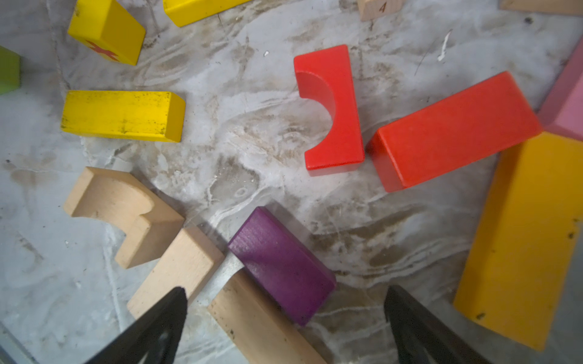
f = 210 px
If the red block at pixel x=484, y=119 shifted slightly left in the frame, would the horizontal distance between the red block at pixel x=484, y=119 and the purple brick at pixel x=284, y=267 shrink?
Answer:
yes
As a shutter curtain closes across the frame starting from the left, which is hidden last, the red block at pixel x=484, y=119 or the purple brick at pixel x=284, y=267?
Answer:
the red block
